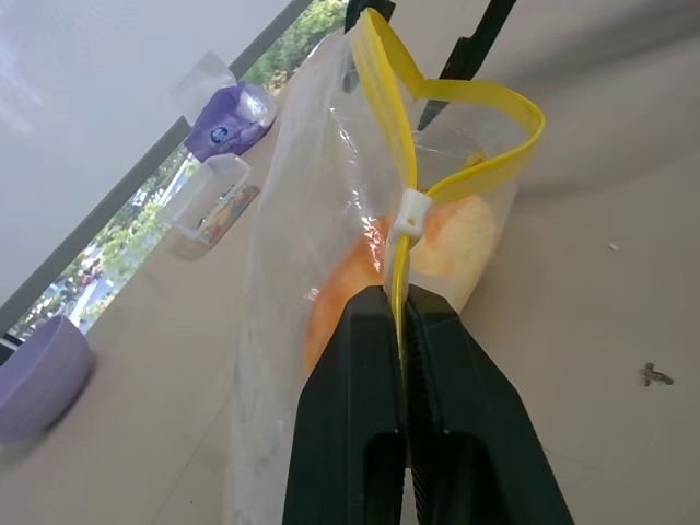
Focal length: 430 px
How far from the camera would you say the white slider at (410, 211) is?
1. 0.123 meters 2. 0.184 meters 3. 0.055 meters 4. 0.083 meters
=> 4.
Depth-wise, point (51, 34) or point (637, 126): which comes first?
1. point (51, 34) 2. point (637, 126)
=> 2.
From point (596, 105), how far is the white slider at (410, 211)?
1. 0.171 meters 2. 0.083 meters 3. 0.350 meters 4. 0.041 meters
=> 1.
Point (174, 470) is less than 0.3 meters from camera, true?
1. Yes 2. No
=> 1.
